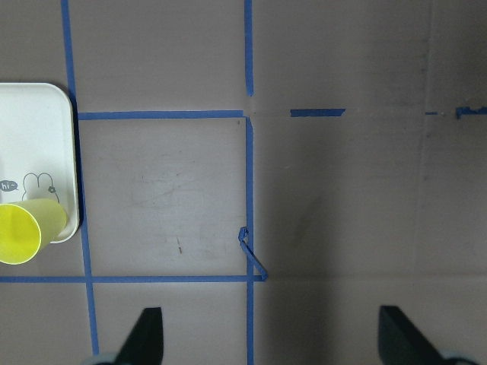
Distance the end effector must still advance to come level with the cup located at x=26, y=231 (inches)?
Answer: The cup located at x=26, y=231: 12.4 in.
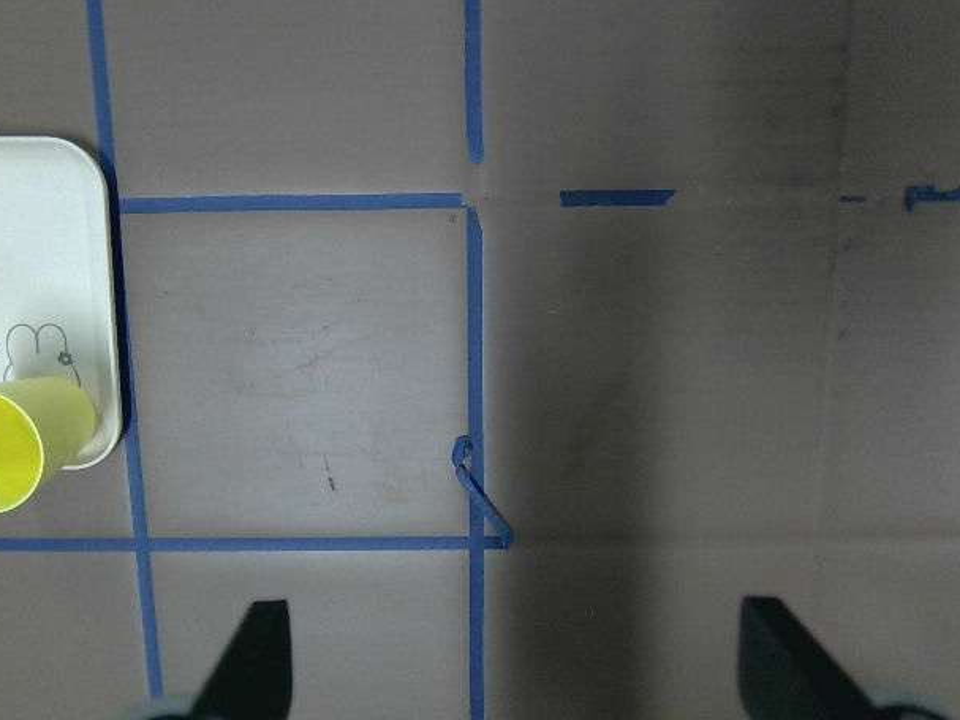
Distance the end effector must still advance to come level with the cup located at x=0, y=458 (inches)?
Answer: The cup located at x=0, y=458: 12.2 in.
